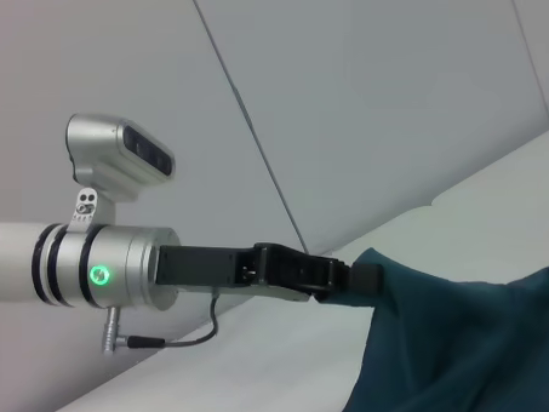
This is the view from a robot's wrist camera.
distance camera the spot at pixel x=292, y=142
Reply in plain English.
About 88.7 centimetres from the camera.
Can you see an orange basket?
no
What is the Euclidean distance between the spot at pixel x=527, y=196 and the spot at pixel x=47, y=379? Reply in plain English.
Approximately 56.7 centimetres.
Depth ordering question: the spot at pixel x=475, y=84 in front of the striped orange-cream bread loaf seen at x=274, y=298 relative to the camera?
I can't spot any striped orange-cream bread loaf.
Locate the shirt and estimate the distance from the camera (cm).
x=512, y=392, 46.8 centimetres
